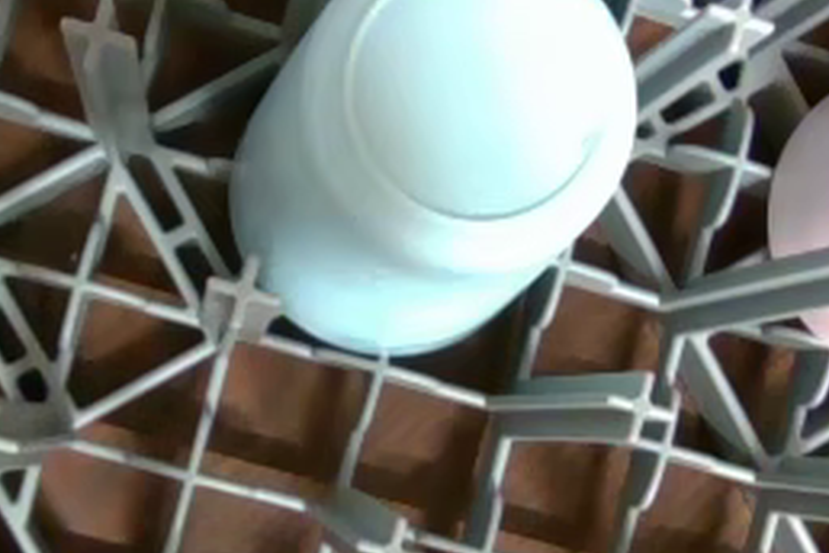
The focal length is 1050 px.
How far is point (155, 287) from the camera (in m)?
0.27
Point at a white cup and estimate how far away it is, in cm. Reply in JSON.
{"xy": [438, 143], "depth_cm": 16.9}
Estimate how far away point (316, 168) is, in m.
0.17
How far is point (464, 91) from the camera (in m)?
0.17
